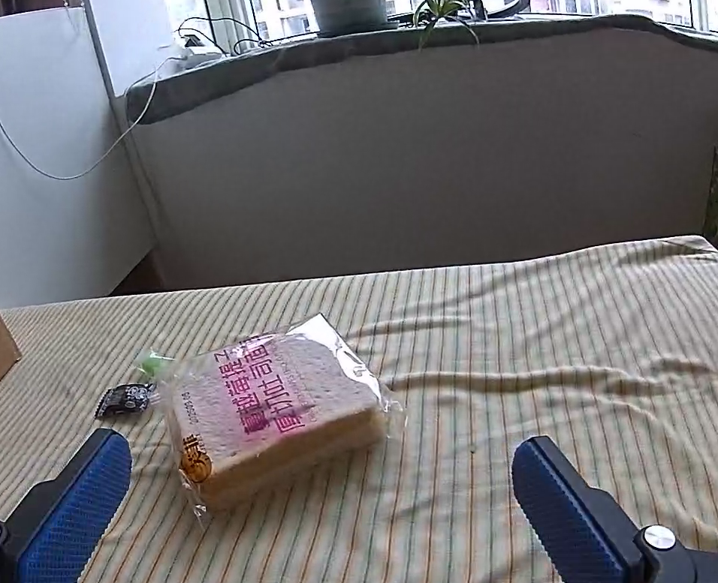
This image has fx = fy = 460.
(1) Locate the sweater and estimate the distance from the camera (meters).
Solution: This photo doesn't show any sweater.
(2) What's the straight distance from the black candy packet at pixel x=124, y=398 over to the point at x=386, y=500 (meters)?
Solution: Around 0.189 m
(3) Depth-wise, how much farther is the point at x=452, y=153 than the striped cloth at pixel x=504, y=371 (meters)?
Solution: Around 0.442 m
